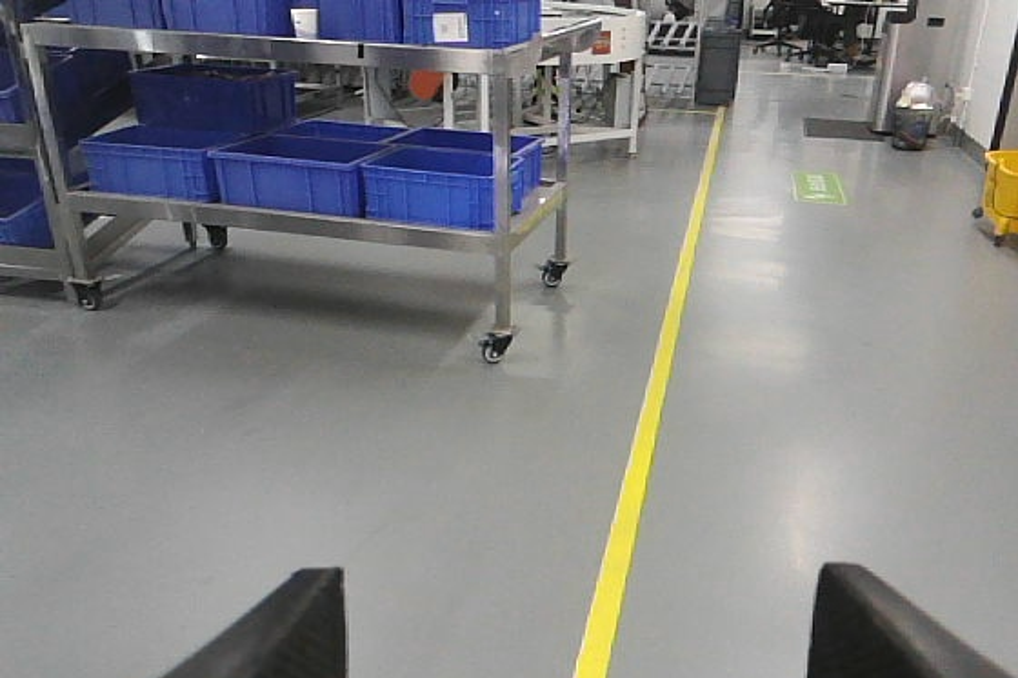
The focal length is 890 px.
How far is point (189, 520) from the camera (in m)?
1.680
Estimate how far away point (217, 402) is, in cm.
213.6
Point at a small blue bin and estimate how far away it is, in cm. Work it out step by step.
Pixel: (297, 173)
Edge pixels: (216, 166), (360, 179)
Span in the image = sqrt((360 - 216)^2 + (179 - 166)^2) = 145 px
True span: about 39.3 cm
Depth = focal length * true span / span in the image = 890 * 39.3 / 145 = 241.2 cm
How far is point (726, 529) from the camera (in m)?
2.035
